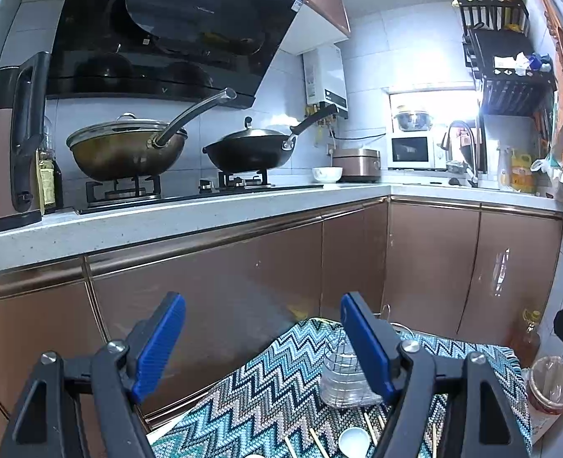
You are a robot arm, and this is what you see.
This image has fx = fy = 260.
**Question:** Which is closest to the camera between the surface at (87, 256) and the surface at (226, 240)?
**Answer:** It's the surface at (87, 256).

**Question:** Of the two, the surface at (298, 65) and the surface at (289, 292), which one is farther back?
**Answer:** Probably the surface at (298, 65).

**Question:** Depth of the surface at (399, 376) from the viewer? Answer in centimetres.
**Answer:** Roughly 6.9 cm.

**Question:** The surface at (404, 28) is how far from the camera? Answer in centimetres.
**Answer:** The camera is 125.1 cm from the surface at (404, 28).

